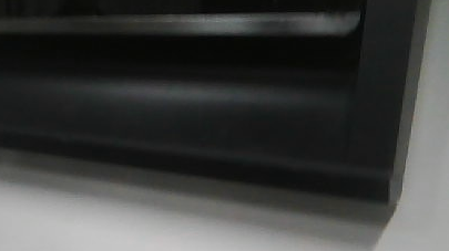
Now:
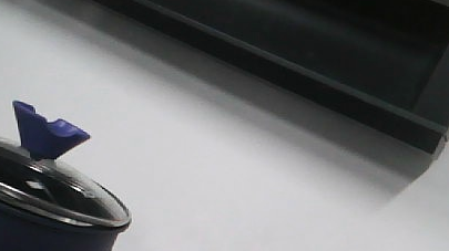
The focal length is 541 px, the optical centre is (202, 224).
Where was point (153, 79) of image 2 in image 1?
[87, 199]
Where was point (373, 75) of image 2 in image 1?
[295, 134]
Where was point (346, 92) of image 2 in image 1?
[271, 163]
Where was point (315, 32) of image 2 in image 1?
[221, 108]
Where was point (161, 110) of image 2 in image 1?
[105, 228]
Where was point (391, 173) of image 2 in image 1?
[358, 225]
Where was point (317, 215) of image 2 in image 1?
out of view
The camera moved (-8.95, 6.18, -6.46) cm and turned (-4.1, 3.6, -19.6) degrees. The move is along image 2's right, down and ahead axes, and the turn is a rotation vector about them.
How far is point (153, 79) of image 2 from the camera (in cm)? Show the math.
In image 1: (87, 199)
Lens distortion: small
Without the rotation = (87, 199) rotated by (4.1, -3.6, 19.6) degrees = (73, 116)
Parallax in x = 73 - 153 = -80 px
Pixels from centre = 73 - 202 = -129 px
Depth = (focal length * move right - pixels from centre * move ahead) / parallax = (541 * (-8.95) - (-129) * (-6.46)) / (-80) = (-4841.95 - 833.34) / (-80) = -5675.29 / (-80) = 70.9 cm
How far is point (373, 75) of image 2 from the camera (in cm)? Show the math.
In image 1: (295, 134)
Lens distortion: small
Without the rotation = (295, 134) rotated by (4.1, -3.6, 19.6) degrees = (293, 127)
Parallax in x = 293 - 373 = -80 px
Pixels from centre = 293 - 202 = 91 px
Depth = (focal length * move right - pixels from centre * move ahead) / parallax = (541 * (-8.95) - 91 * (-6.46)) / (-80) = (-4841.95 - (-587.86)) / (-80) = -4254.09 / (-80) = 53.2 cm
